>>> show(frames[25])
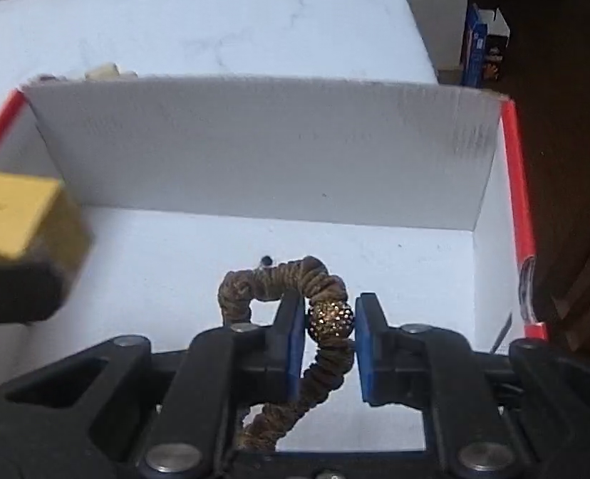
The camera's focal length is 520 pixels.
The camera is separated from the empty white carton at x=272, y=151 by 291 mm.
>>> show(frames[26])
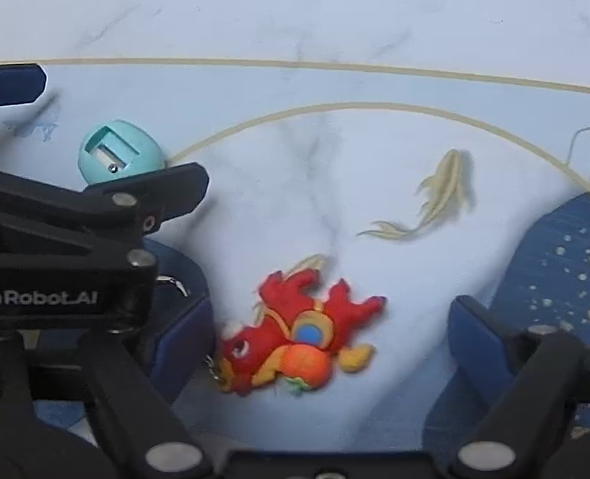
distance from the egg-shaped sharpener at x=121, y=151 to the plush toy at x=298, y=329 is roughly 96 mm
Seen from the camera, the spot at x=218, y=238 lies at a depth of 196 mm.
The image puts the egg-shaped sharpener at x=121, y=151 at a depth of 194 mm.
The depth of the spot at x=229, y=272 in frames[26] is 190 mm.
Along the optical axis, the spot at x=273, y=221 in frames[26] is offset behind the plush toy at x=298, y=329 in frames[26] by 32 mm.
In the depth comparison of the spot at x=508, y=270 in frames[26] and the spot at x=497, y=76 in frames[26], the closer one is the spot at x=508, y=270 in frames[26].
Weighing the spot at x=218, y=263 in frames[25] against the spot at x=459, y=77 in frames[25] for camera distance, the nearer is the spot at x=218, y=263 in frames[25].
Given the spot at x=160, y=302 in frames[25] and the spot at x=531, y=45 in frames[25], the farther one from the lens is the spot at x=531, y=45 in frames[25].
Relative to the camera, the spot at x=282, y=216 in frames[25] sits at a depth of 334 mm.
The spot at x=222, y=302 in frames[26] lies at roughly 186 mm from the camera.
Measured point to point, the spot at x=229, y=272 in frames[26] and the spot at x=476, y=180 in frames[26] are 99 mm apart.
